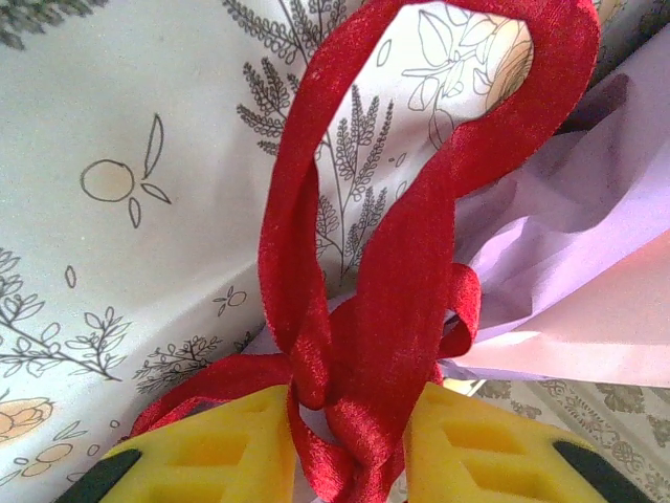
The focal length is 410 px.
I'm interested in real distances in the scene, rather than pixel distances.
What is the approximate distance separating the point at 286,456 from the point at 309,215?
0.050m

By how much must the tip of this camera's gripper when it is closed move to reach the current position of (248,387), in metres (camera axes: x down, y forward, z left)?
(0.002, 0.016, 0.026)

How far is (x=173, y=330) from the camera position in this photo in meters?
0.105

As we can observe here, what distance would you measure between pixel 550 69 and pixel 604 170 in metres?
0.031

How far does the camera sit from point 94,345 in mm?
91

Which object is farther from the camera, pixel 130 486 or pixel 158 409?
pixel 158 409

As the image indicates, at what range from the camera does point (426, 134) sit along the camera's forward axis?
114mm

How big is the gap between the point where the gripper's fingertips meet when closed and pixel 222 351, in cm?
5.0

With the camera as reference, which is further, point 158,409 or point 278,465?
point 158,409

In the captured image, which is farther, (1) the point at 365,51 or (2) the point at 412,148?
(2) the point at 412,148

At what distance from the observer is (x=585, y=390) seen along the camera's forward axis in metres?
0.649

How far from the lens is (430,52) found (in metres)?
0.092

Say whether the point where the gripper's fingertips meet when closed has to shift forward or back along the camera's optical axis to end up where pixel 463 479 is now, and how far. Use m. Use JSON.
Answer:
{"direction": "back", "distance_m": 0.039}

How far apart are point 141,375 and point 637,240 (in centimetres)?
13.2

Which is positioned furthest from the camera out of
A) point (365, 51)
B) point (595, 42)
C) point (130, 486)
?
point (595, 42)

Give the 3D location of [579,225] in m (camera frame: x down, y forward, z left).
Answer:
(-0.006, 0.098, -0.058)

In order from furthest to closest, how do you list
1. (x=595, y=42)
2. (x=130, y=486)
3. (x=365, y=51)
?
(x=595, y=42), (x=365, y=51), (x=130, y=486)

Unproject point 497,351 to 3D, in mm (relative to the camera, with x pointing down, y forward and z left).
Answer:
(29, 119, -47)

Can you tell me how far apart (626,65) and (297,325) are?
0.408ft

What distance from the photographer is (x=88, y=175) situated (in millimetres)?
64

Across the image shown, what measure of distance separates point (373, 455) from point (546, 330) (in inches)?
2.55

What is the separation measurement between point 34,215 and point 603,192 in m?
0.119

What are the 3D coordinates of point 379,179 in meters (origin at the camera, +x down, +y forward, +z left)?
(-0.020, 0.114, -0.011)

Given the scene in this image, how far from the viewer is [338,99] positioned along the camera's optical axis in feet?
0.270

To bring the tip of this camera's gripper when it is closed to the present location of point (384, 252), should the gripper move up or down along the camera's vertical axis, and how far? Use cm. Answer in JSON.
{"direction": "up", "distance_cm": 3.4}

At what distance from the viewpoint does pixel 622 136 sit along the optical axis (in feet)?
0.343

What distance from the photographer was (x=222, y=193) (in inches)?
3.29
